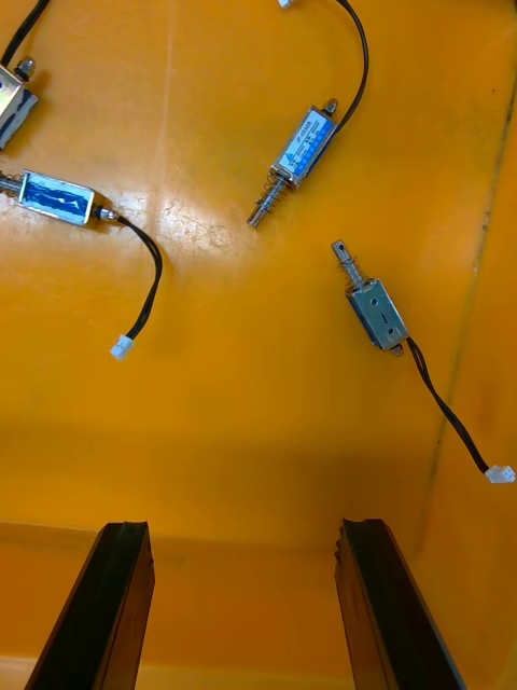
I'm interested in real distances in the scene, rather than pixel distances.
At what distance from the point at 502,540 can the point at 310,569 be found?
9.0 cm

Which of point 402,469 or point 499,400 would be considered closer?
point 499,400

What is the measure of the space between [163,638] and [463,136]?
0.24 meters

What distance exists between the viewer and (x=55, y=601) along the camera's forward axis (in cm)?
17.2

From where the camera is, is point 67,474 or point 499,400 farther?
point 67,474

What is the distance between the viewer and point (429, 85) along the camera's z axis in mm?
184

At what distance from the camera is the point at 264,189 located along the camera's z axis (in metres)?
0.19

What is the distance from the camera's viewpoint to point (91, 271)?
0.19 meters

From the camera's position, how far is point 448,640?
177 mm

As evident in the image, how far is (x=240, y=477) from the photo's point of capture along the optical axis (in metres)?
0.21

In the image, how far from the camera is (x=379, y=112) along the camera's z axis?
0.18 meters

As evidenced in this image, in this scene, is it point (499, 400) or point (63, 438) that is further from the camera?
point (63, 438)

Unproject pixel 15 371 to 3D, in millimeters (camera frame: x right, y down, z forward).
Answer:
(-109, 17, 197)

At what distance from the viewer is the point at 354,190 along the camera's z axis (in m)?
0.19

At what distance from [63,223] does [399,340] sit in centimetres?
15.7

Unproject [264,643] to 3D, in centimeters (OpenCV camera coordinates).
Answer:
(0.6, 12.2, 16.5)

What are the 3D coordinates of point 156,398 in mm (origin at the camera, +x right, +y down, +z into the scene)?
(-43, 30, 201)

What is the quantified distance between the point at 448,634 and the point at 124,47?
0.28 meters

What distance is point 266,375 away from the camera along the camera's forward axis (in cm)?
20.2

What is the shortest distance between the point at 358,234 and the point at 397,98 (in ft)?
0.20

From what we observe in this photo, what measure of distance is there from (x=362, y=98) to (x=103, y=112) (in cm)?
11.2
